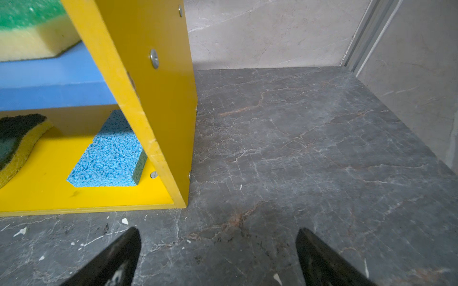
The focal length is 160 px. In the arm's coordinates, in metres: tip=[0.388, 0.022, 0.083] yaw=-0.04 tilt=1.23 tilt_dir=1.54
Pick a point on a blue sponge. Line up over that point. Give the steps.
Blue sponge: at (110, 165)
Spot straight below the gripper: (219, 261)
Gap right in the picture: about -0.129 m
Gap up in the picture: about 0.087 m
Picture right, in the arm's axes = (cos(yaw), sin(yaw)) = (cos(-0.04), sin(-0.04)) = (0.999, -0.040)
Picture up, in the arm's axes = (-sin(yaw), cos(yaw)) = (0.040, 0.999)
Move = gap right * picture right + gap up * picture up = -0.129 * (0.999, -0.040) + 0.087 * (0.040, 0.999) = (-0.125, 0.092) m
New position = tip + move = (0.388, 0.022) + (-0.125, 0.092) = (0.263, 0.114) m
Distance to move = sqrt((-0.125)^2 + 0.092^2) = 0.155 m
Lined up before moving (within 0.02 m)? 0.155 >= 0.02, so no
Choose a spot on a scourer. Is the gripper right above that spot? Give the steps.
Scourer: at (39, 32)
Spot straight below the gripper: (219, 261)
Gap right in the picture: about -0.093 m
Gap up in the picture: about 0.072 m
Picture right, in the arm's axes = (cos(yaw), sin(yaw)) = (cos(-0.04), sin(-0.04)) = (0.999, -0.040)
Picture up, in the arm's axes = (-sin(yaw), cos(yaw)) = (0.040, 0.999)
Move = gap right * picture right + gap up * picture up = -0.093 * (0.999, -0.040) + 0.072 * (0.040, 0.999) = (-0.090, 0.076) m
New position = tip + move = (0.388, 0.022) + (-0.090, 0.076) = (0.298, 0.098) m
Distance to move = sqrt((-0.090)^2 + 0.076^2) = 0.118 m
Lined up (within 0.02 m)? 0.118 >= 0.02, so no
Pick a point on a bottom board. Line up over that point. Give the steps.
Bottom board: at (39, 192)
Spot straight below the gripper: (219, 261)
Gap right in the picture: about -0.215 m
Gap up in the picture: about 0.065 m
Picture right, in the arm's axes = (cos(yaw), sin(yaw)) = (cos(-0.04), sin(-0.04)) = (0.999, -0.040)
Picture up, in the arm's axes = (-sin(yaw), cos(yaw)) = (0.040, 0.999)
Move = gap right * picture right + gap up * picture up = -0.215 * (0.999, -0.040) + 0.065 * (0.040, 0.999) = (-0.212, 0.074) m
New position = tip + move = (0.388, 0.022) + (-0.212, 0.074) = (0.176, 0.096) m
Distance to move = sqrt((-0.212)^2 + 0.074^2) = 0.225 m
Lined up before moving (within 0.02 m)? 0.225 >= 0.02, so no
